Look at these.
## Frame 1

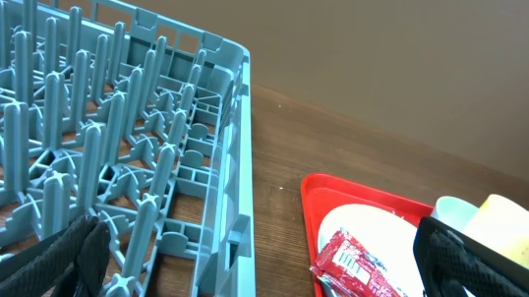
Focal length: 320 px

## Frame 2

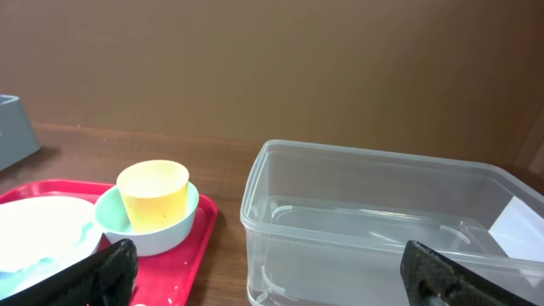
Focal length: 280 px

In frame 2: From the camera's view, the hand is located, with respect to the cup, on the right.
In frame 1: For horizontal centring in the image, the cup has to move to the left.
